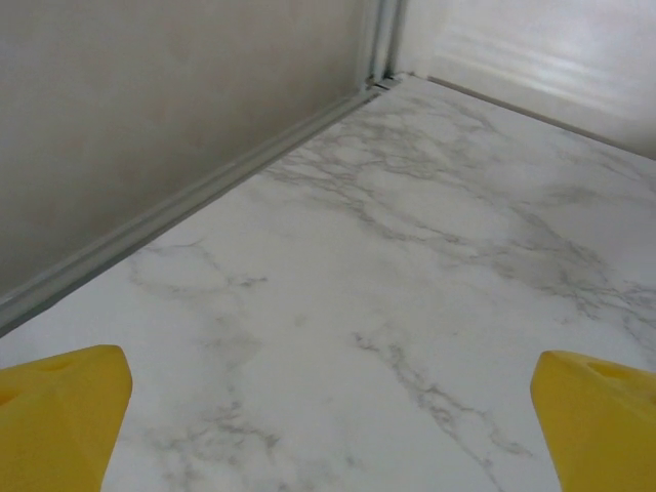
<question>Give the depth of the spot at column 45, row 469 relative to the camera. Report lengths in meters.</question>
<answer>Approximately 0.070 meters.</answer>
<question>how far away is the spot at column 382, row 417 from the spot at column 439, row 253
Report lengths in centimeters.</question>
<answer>Approximately 11.8 centimeters.</answer>
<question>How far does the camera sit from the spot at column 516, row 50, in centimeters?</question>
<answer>Approximately 42.0 centimeters.</answer>
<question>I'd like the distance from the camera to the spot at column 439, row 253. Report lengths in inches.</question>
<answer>Approximately 10.4 inches.</answer>
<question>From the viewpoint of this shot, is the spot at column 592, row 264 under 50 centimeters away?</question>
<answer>Yep.</answer>
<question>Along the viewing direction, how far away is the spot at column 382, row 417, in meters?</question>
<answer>Approximately 0.188 meters.</answer>
